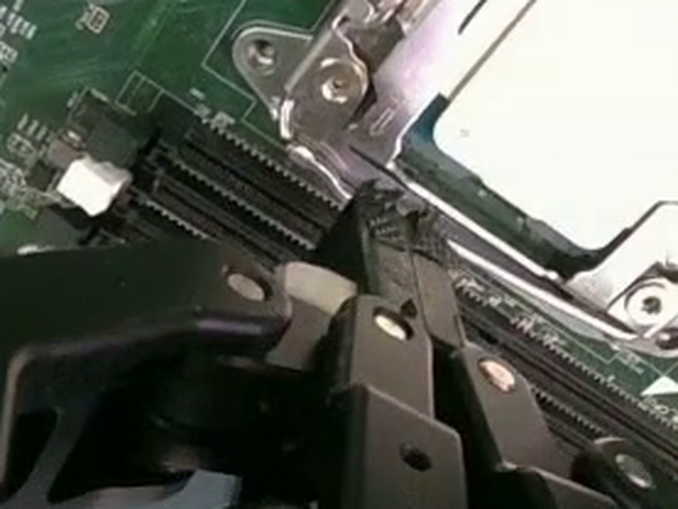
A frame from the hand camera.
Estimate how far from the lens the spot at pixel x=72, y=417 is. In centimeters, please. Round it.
Approx. 9 cm.
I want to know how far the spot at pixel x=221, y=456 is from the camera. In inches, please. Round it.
Approx. 4 in.
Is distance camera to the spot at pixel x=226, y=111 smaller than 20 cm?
Yes.
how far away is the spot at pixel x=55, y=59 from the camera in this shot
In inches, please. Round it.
Approx. 6 in.
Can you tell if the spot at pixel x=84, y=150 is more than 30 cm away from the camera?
No.
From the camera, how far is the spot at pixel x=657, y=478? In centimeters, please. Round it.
Approx. 12 cm.
